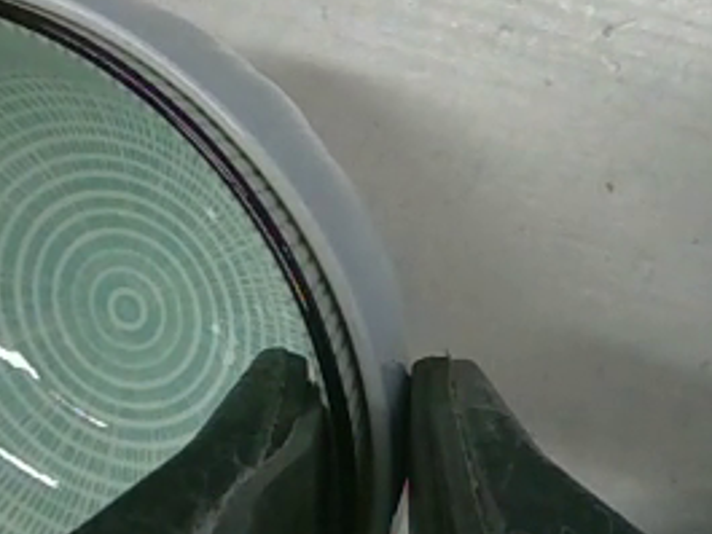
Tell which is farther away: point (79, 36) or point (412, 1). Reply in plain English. Looking at point (79, 36) and point (412, 1), the one further back is point (412, 1).
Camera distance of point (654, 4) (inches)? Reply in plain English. The image puts point (654, 4) at a depth of 7.5 inches.
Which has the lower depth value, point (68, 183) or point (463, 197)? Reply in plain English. Between point (68, 183) and point (463, 197), the one more in the foreground is point (68, 183).
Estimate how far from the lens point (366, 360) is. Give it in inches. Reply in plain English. In camera coordinates, point (366, 360) has a depth of 5.0 inches.
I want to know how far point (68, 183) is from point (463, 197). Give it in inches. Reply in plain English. Between point (68, 183) and point (463, 197), the distance is 2.7 inches.
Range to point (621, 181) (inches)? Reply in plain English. Point (621, 181) is at a depth of 7.7 inches.
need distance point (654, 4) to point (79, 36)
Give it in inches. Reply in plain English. A string stretched from point (654, 4) to point (79, 36) would measure 4.0 inches.
